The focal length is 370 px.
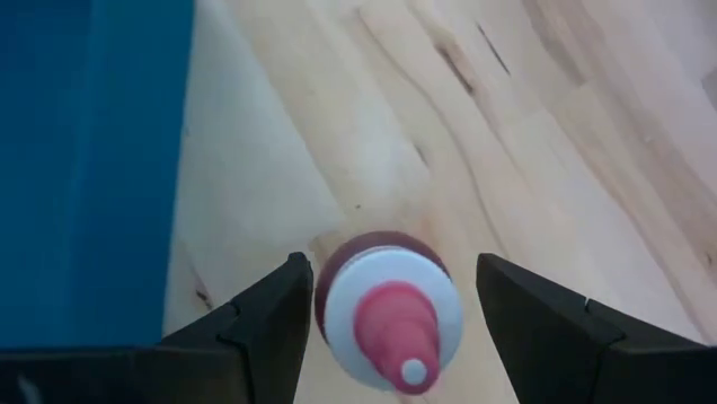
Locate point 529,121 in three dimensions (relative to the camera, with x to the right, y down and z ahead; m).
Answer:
(0.081, -0.038, 0.173)

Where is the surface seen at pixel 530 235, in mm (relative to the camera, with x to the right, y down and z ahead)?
(80, 15, 168)

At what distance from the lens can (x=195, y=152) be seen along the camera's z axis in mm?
171

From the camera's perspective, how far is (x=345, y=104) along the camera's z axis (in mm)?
174

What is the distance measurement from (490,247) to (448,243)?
20 millimetres

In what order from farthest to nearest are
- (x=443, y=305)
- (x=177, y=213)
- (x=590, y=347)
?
(x=177, y=213) → (x=443, y=305) → (x=590, y=347)

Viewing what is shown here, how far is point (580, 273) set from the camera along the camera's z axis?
6.56 inches

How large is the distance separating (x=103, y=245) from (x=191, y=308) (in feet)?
0.206

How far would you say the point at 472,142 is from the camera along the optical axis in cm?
17.2

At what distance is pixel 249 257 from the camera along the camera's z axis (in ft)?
0.547

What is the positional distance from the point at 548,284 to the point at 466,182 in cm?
9.4

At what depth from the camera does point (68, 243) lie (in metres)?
0.099

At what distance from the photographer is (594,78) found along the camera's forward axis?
0.574ft

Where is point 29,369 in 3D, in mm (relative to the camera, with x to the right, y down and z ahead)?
(-32, 16, 35)

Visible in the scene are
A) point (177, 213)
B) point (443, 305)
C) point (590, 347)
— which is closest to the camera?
point (590, 347)

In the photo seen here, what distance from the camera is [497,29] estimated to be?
6.97 inches

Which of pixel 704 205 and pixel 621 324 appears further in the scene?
pixel 704 205

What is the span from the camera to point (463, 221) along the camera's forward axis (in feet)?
0.553

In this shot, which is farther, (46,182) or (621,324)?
(46,182)

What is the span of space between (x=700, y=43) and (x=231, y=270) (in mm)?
250

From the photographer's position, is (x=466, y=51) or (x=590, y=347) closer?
(x=590, y=347)

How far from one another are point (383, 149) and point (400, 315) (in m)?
0.110

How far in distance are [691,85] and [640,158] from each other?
1.77 inches
